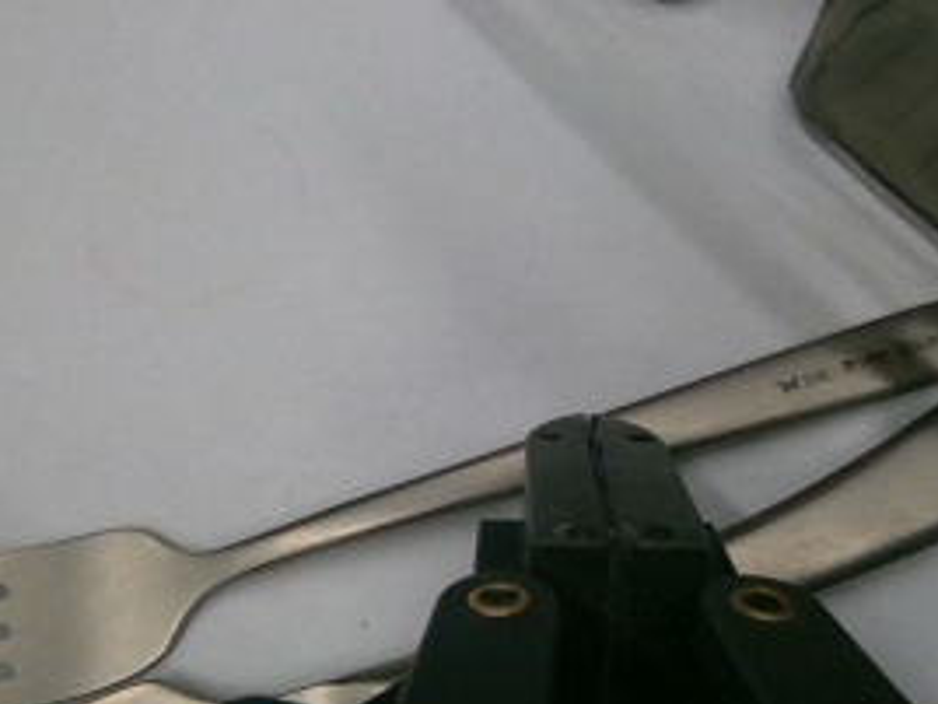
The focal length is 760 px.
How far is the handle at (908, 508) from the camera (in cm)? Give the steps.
Real size ≈ 1.5 cm
Edges: (874, 450), (929, 543)
Size in the image = √((929 − 874)² + (543 − 450)²) = 108 px
Depth = focal length × real size / size in the image = 760 × 1.5 / 108 = 10.6 cm
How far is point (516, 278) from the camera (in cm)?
12.9
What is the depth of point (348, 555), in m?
0.114
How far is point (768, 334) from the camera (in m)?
0.123
